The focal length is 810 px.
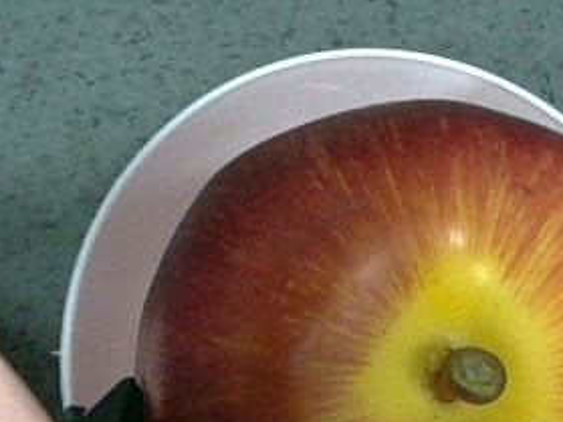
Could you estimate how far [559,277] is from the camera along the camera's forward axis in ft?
0.285

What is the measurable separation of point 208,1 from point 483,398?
164mm

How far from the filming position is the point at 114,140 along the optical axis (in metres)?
0.204

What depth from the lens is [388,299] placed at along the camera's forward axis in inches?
3.37

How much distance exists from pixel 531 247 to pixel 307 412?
31mm

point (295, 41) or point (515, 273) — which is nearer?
point (515, 273)

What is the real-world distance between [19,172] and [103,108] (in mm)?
26

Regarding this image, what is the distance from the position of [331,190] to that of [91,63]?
0.136m

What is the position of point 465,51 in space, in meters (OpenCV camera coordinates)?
(0.051, -0.044, 0.223)

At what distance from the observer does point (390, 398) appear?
0.272ft

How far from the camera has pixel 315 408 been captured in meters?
0.083

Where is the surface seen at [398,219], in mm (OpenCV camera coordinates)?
(13, 1, 88)

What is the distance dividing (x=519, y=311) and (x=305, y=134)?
0.107ft

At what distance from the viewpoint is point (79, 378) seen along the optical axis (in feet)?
0.465

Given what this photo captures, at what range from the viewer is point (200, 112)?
0.155m

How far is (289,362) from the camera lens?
3.31 inches

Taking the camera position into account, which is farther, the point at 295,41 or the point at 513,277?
the point at 295,41

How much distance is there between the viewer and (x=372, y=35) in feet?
0.727

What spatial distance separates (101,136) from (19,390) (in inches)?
2.90

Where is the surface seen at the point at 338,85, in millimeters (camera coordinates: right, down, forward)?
(12, -25, 166)
